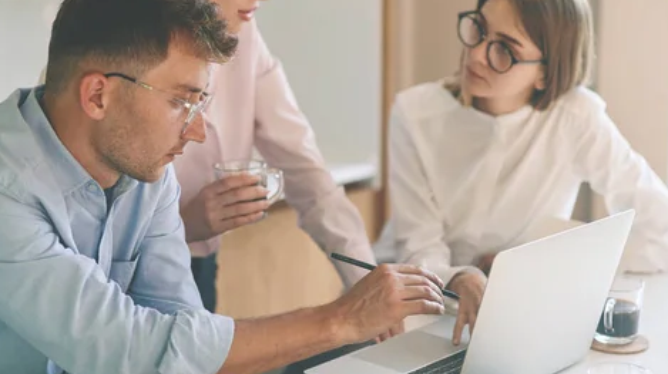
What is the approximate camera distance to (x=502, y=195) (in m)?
2.49

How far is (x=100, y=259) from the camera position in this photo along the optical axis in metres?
1.70

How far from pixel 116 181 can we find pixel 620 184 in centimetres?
119

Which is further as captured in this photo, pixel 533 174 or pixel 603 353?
pixel 533 174

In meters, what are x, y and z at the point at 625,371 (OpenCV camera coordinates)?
(0.40, 0.25, 1.58)

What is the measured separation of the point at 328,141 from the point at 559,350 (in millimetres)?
1653

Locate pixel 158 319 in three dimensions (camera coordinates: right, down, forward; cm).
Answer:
(-23, 17, 150)

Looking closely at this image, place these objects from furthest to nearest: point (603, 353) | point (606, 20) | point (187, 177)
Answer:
point (606, 20)
point (187, 177)
point (603, 353)

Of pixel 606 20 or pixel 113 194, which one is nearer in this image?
pixel 113 194

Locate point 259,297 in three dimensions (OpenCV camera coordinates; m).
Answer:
(-0.20, 0.29, 3.08)

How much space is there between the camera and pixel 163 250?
5.94 ft

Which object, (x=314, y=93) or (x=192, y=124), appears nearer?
(x=192, y=124)

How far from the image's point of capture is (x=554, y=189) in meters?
2.48

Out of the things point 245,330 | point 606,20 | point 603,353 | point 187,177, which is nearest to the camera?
point 245,330

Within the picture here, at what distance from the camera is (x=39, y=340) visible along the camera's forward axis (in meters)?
1.48

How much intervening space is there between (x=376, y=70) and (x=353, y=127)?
0.57 feet

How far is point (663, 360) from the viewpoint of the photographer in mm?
1848

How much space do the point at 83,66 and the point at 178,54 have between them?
13cm

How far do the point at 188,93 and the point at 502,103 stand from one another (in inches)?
42.3

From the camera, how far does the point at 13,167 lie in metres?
1.51

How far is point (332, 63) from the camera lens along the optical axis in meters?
3.25

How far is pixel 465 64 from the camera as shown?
2.45m

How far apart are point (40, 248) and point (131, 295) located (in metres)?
0.38
